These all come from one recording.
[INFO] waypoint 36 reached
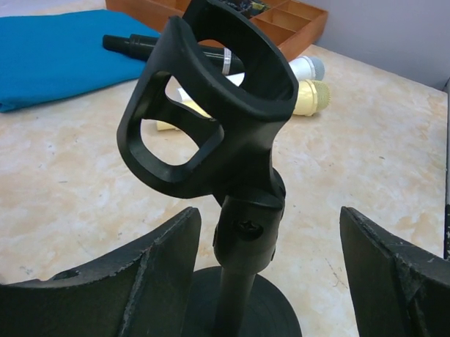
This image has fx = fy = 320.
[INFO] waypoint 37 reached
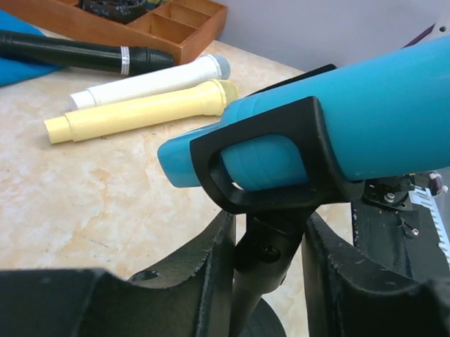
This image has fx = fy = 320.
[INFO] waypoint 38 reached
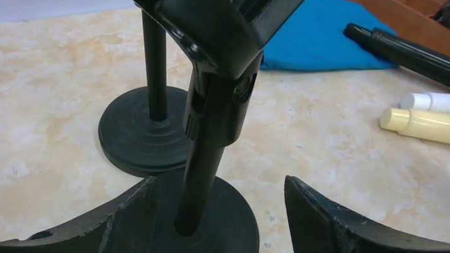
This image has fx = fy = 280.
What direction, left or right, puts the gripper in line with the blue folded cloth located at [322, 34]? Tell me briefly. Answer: My answer: right.
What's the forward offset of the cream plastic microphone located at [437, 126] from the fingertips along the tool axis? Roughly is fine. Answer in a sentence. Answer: The cream plastic microphone located at [437, 126] is 5 in ahead.
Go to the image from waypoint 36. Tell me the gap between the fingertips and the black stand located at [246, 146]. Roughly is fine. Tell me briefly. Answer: Roughly 3 in.
